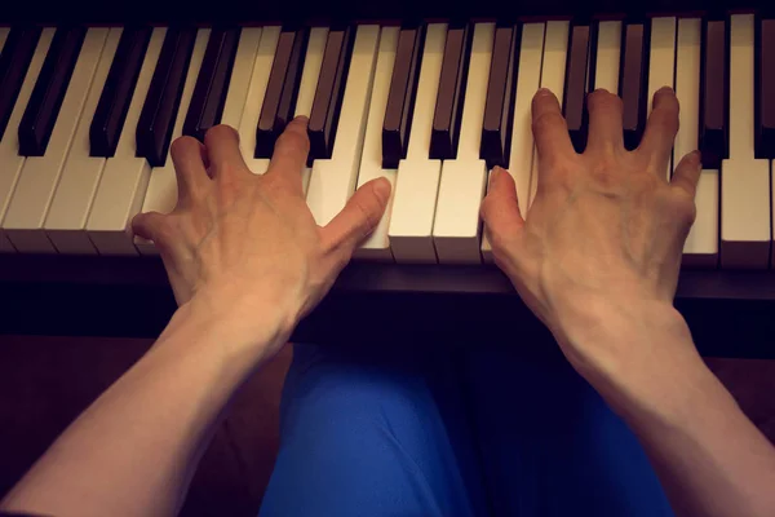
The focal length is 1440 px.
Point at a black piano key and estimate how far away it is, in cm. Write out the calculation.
Position in the image: (714, 93)
Opposite edges: (713, 168), (714, 20)
Size in the image = √((714 - 713)² + (168 - 20)²) = 148 px
Physical size ≈ 7.9 cm
Distance from the camera = focal length · physical size / size in the image = 1440 · 7.9 / 148 = 76.9 cm
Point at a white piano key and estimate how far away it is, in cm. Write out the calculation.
Position in the image: (744, 164)
Opposite edges: (742, 14), (744, 268)
Size in the image = √((744 - 742)² + (268 - 14)²) = 254 px
Physical size ≈ 13.0 cm
Distance from the camera = focal length · physical size / size in the image = 1440 · 13.0 / 254 = 73.7 cm
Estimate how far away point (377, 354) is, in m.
0.874
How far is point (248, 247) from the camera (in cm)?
76.2
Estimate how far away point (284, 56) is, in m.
0.839
